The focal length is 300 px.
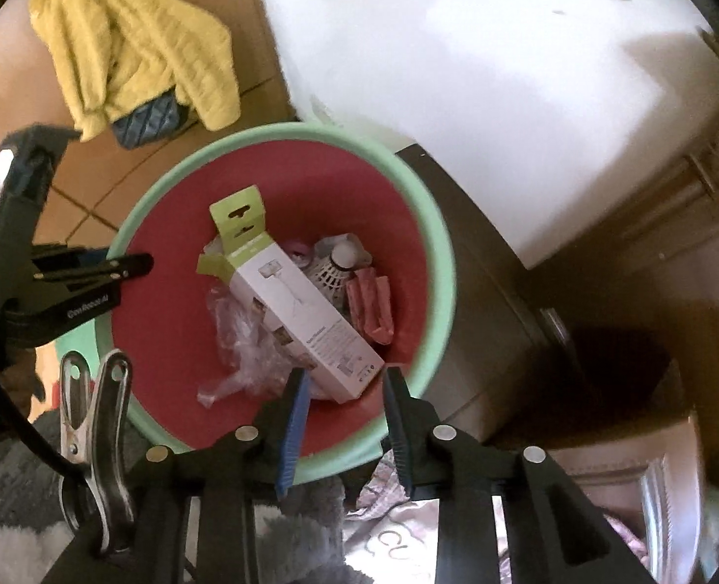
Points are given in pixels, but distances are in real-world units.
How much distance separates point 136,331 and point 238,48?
83.8cm

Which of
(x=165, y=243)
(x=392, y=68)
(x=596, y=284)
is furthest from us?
(x=392, y=68)

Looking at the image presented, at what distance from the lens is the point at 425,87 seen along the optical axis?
35.4cm

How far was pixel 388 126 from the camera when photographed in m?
0.518

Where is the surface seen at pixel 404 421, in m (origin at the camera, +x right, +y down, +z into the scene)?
(0.014, 0.040, 0.086)

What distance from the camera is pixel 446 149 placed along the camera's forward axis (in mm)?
419

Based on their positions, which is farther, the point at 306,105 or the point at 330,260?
the point at 306,105

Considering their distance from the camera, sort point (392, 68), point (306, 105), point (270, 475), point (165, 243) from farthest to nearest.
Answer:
point (306, 105)
point (392, 68)
point (165, 243)
point (270, 475)

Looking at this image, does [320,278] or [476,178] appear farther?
[476,178]

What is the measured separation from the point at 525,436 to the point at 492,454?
1.083 ft

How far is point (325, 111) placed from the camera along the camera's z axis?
2.375 feet

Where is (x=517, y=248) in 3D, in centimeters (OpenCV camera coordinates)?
(23.6, -6.6, 40.7)

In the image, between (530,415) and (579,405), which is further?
(530,415)

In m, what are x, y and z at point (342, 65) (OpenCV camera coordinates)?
(-0.028, -0.457, 0.486)

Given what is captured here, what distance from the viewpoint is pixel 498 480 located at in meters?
0.062

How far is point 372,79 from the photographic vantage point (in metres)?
0.448

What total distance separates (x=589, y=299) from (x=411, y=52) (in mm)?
391

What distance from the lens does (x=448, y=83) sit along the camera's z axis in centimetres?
31.1

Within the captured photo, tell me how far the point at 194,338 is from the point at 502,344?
1.273 feet

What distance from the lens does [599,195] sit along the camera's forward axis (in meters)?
0.221

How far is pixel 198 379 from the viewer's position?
0.246m

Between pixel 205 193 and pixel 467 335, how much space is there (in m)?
0.360

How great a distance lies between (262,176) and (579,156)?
300 mm
